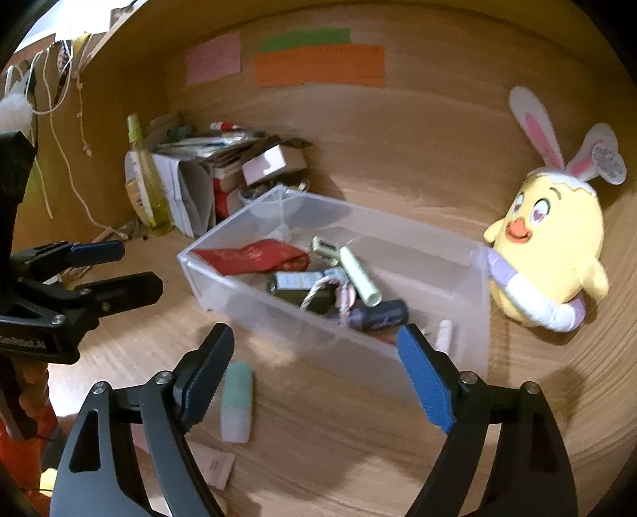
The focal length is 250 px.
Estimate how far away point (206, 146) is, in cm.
30.1
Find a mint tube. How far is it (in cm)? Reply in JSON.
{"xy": [237, 402], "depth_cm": 16.3}
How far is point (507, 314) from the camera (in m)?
0.204
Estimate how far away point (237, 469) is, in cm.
12.9
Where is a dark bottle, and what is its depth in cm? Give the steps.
Pixel: (378, 314)
Edge pixels: (376, 305), (379, 330)
Span in the image = √((379 − 376)² + (330 − 305)²) = 25 px
Actual span ≈ 2.3 cm
Depth = focal length × actual span / span in the image = 250 × 2.3 / 25 = 23.0 cm
